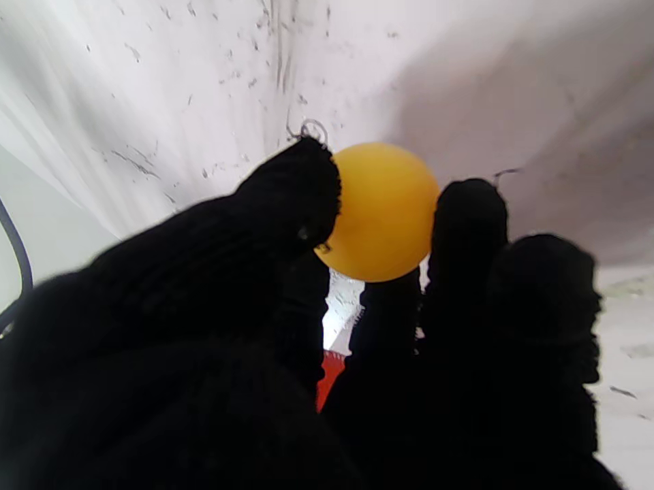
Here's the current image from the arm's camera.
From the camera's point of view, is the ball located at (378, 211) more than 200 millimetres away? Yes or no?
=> no
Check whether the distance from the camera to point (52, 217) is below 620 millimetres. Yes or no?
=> no
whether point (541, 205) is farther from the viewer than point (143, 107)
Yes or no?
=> no
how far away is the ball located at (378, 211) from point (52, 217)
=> Roughly 892 millimetres.
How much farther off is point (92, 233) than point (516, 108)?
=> Point (92, 233) is farther by 685 millimetres.
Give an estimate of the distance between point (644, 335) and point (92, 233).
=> About 905 millimetres.
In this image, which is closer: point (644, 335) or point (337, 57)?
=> Point (337, 57), I think.
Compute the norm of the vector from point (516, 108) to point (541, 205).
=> approx 41 millimetres
